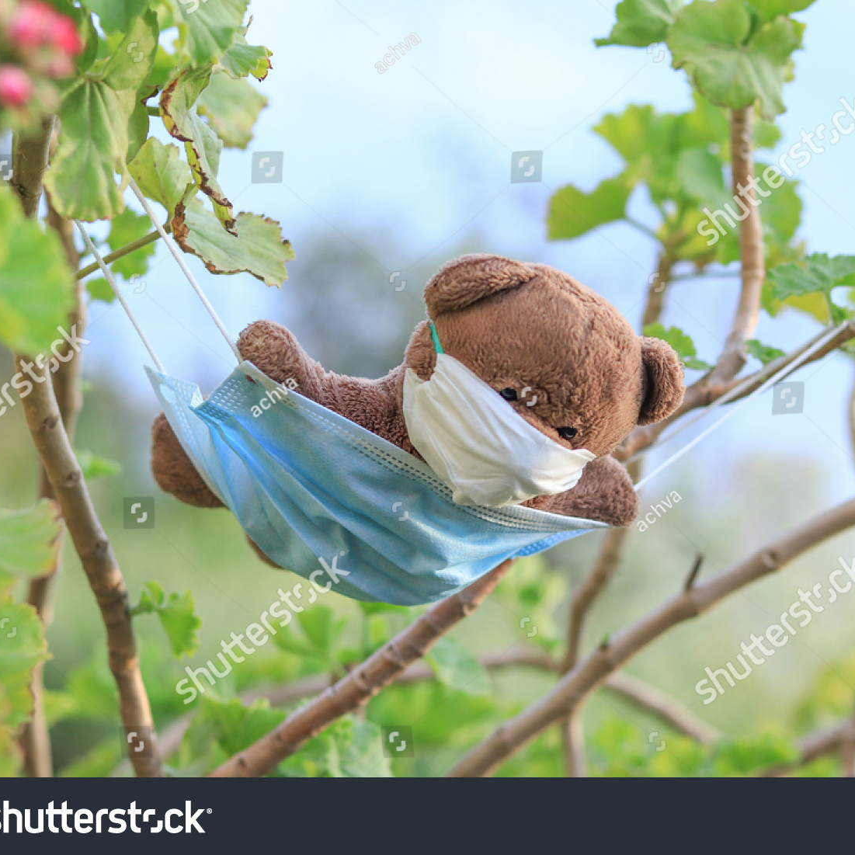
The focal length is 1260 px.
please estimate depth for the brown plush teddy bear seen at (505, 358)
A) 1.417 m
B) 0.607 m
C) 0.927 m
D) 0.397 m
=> D
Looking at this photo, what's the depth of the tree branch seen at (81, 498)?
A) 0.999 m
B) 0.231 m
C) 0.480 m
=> C
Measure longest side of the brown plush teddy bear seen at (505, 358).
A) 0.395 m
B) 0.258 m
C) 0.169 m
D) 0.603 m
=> C
